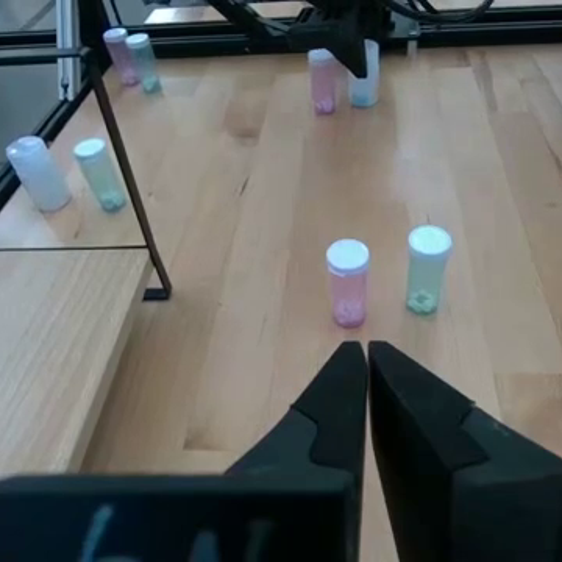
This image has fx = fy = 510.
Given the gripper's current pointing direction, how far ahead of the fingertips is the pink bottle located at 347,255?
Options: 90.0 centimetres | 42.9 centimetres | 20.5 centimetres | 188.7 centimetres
20.5 centimetres
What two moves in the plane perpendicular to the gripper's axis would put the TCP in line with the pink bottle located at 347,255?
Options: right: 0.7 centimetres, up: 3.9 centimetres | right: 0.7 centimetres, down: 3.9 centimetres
right: 0.7 centimetres, down: 3.9 centimetres
